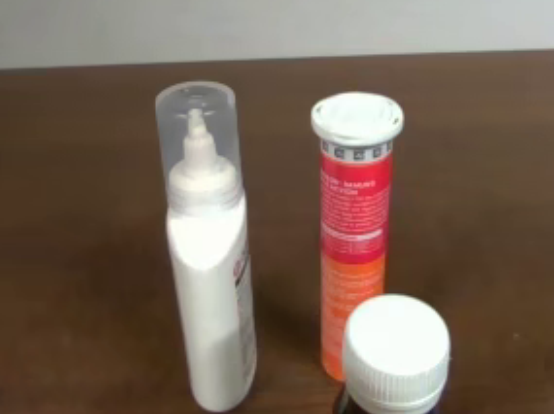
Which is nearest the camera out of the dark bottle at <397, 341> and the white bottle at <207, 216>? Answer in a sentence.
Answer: It looks like the dark bottle is nearer.
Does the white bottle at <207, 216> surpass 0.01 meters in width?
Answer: Yep
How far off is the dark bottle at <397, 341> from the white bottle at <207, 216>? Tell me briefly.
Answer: About 0.096 meters, straight-line.
